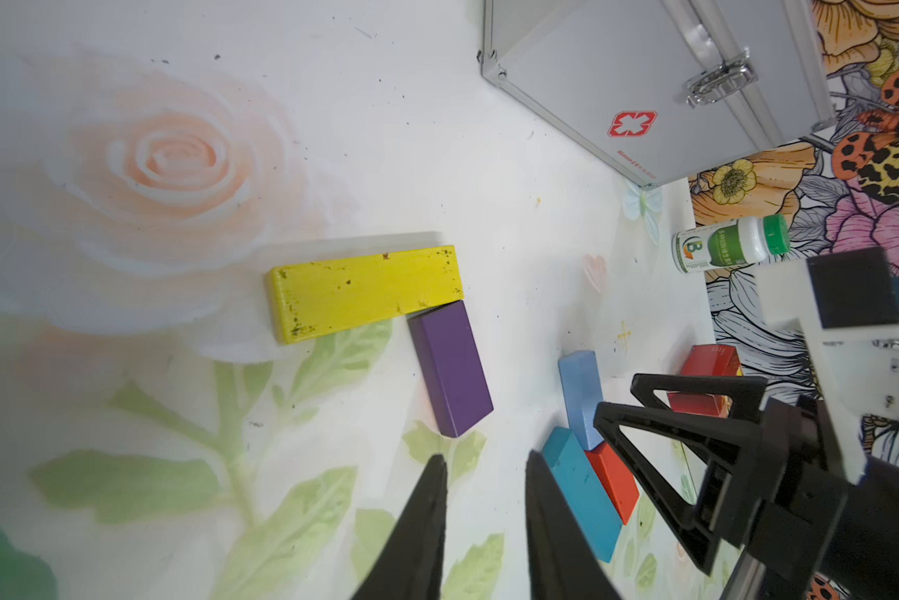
camera-to-purple block @ x=439, y=329 distance: 0.183 m
estimated width of the purple block @ x=439, y=329: 0.031 m
the small yellow block @ x=328, y=296 camera distance: 0.149 m
3D dist the small yellow block @ x=328, y=296 to the purple block @ x=439, y=329: 0.057 m
the purple block @ x=439, y=329 end-to-end length: 0.061 m
approx. length of the small yellow block @ x=328, y=296: 0.088 m
